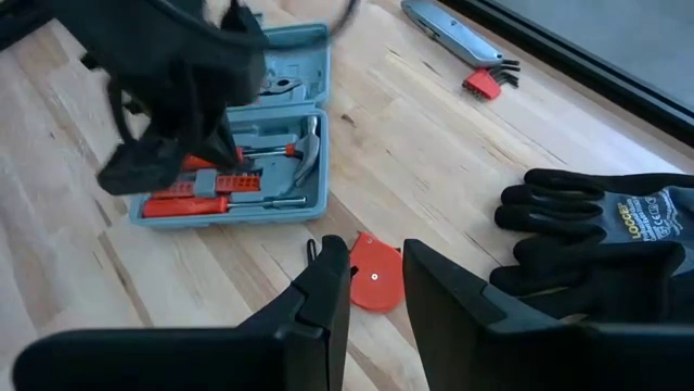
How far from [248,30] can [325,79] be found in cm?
16.3

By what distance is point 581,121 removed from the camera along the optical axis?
0.356 meters

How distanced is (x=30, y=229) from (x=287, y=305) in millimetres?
475

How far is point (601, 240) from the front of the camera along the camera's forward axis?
287mm

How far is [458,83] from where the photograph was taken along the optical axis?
395 mm

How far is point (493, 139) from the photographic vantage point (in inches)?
14.20

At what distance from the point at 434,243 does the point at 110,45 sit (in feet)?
0.912

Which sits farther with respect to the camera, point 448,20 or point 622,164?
point 448,20

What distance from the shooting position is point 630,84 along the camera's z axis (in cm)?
35.1

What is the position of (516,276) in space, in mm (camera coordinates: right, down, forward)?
(141, 66, 290)

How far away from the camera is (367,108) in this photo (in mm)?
397

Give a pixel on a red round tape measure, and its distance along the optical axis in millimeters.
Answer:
(373, 285), 298 millimeters

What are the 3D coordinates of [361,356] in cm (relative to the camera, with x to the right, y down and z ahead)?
(1.3, 13.5, 29.6)

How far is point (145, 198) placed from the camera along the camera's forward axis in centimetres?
36.4

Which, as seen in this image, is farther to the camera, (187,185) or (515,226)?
(187,185)

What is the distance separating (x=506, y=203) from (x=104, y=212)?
42.2 cm

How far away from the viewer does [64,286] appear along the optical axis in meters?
0.359

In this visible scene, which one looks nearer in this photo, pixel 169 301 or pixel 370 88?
pixel 169 301
